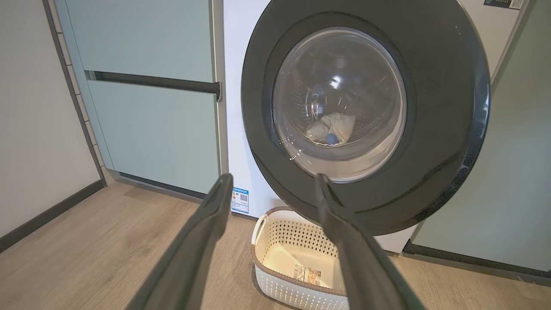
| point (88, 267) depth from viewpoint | 62.8 centimeters |
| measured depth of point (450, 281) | 61.1 centimeters |
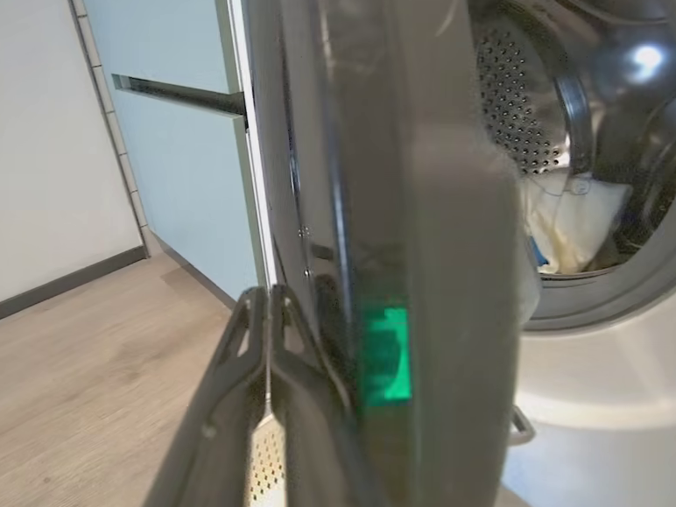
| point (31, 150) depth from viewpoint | 90.1 centimeters |
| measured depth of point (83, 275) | 109.2 centimeters |
